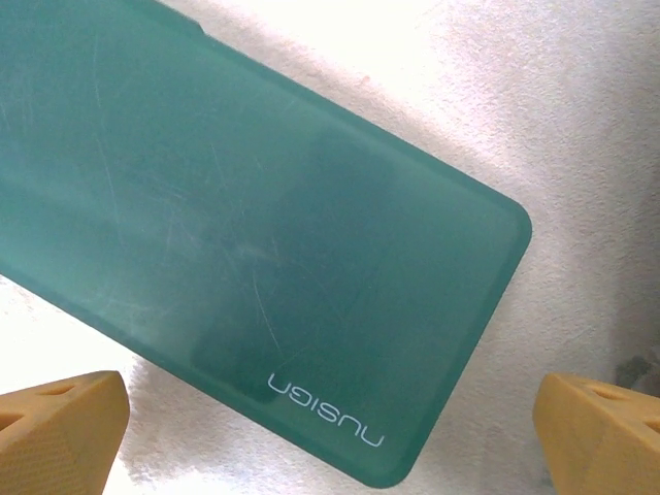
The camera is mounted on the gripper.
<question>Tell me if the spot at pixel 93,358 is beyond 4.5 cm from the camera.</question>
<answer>yes</answer>
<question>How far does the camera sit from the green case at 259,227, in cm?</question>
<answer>The green case at 259,227 sits about 9.4 cm away.</answer>
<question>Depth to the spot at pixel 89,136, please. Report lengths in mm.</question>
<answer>Looks like 95 mm.</answer>
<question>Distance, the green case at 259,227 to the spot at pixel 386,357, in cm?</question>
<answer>4.2 cm</answer>
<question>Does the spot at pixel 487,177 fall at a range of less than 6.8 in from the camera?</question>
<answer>yes</answer>
